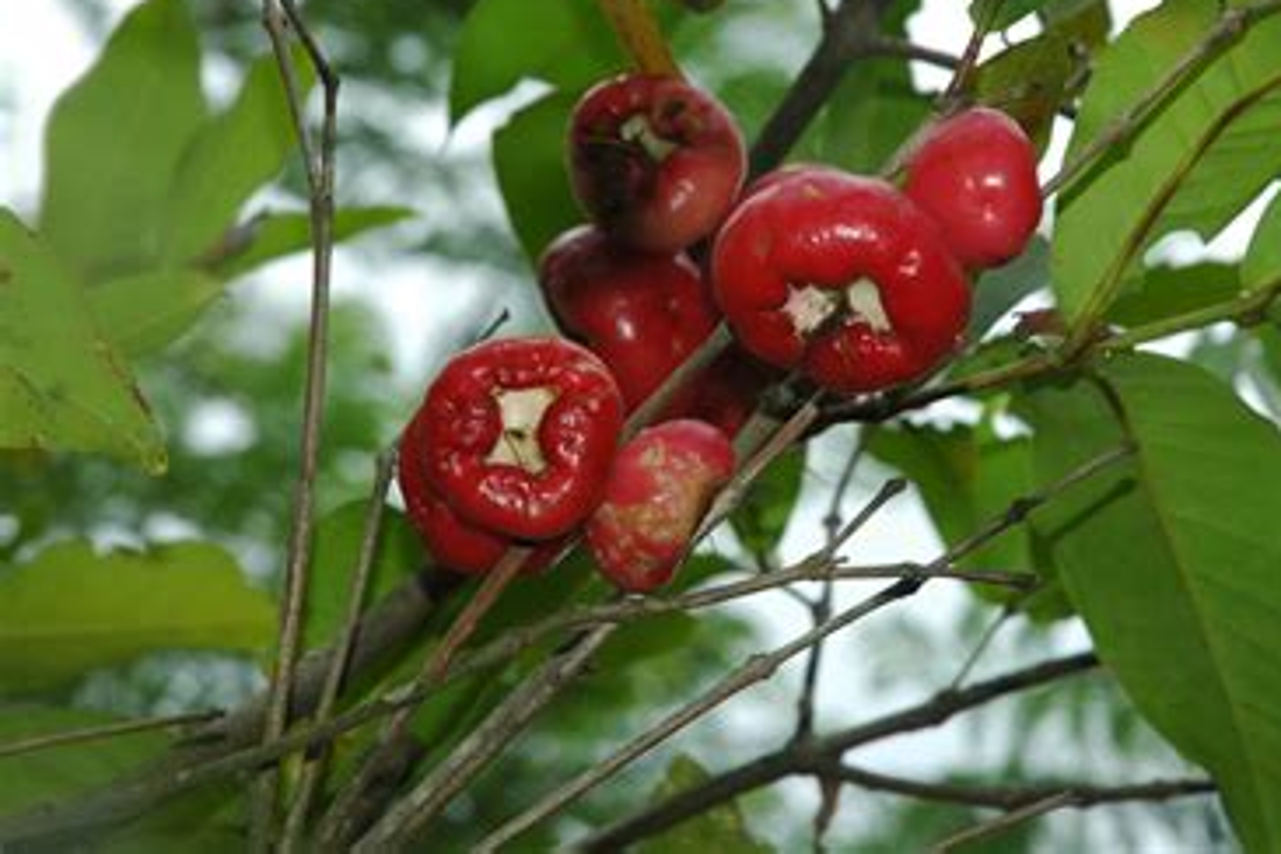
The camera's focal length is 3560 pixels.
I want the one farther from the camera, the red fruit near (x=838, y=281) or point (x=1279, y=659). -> point (x=1279, y=659)
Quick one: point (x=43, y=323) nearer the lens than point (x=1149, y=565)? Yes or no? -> yes
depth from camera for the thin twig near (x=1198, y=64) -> 721 mm
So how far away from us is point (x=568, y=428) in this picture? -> 679 mm
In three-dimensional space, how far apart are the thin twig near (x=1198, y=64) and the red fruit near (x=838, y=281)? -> 106 mm
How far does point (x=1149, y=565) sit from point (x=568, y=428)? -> 166 mm
